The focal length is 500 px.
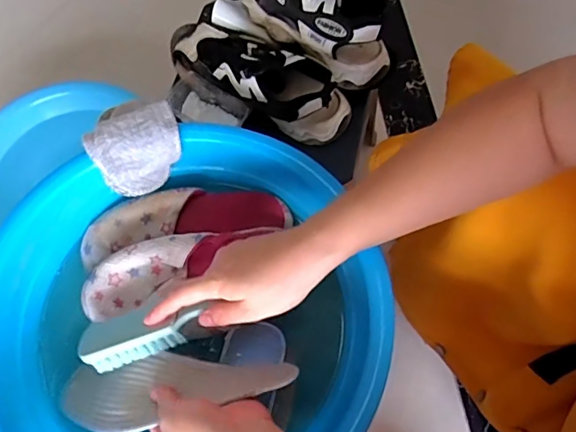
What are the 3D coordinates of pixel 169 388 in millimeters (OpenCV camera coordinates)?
(-102, 148, 433)

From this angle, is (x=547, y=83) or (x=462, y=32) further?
(x=462, y=32)

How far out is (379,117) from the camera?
3.094ft

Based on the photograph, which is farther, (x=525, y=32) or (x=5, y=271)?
(x=525, y=32)

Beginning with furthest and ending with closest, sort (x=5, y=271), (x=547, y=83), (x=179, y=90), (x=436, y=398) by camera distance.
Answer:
(x=436, y=398), (x=179, y=90), (x=5, y=271), (x=547, y=83)

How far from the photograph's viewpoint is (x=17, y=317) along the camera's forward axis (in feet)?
1.536

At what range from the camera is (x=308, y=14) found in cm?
56.8

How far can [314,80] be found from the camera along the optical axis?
607 millimetres

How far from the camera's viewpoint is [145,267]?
0.481 m

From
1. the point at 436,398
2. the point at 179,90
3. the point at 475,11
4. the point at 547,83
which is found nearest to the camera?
the point at 547,83

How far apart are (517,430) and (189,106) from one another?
540 mm

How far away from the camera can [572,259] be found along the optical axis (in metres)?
0.461

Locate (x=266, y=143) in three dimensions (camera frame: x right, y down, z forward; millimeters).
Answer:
(-21, -72, 492)

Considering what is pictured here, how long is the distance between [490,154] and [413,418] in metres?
0.561

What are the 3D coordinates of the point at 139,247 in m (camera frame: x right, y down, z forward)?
(-0.140, 0.030, 0.474)

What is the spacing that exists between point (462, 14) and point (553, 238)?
95.1 centimetres

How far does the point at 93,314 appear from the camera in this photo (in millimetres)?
480

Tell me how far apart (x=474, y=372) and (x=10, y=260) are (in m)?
0.570

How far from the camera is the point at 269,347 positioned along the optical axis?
0.474m

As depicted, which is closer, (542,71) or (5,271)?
(542,71)

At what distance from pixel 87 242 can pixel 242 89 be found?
0.233 metres

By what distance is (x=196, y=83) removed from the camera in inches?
23.62

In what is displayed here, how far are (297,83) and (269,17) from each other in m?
0.088
